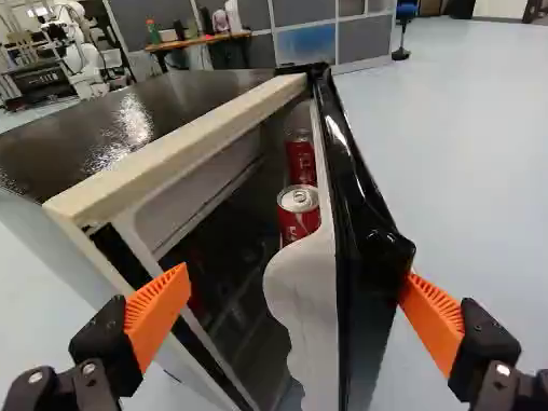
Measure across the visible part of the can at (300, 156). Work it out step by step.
True size ~ 11.6 cm
Edges: (297, 130), (304, 183)
Size in the image = sqrt((304 - 297)**2 + (183 - 130)**2) = 53 px
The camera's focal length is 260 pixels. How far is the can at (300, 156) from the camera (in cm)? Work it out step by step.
Depth = focal length * true size / size in the image = 260 * 11.6 / 53 = 56.9 cm
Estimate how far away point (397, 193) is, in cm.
145.4
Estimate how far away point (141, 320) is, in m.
0.12
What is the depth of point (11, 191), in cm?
23.9
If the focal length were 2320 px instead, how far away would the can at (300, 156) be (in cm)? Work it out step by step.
Depth = focal length * true size / size in the image = 2320 * 11.6 / 53 = 507.8 cm
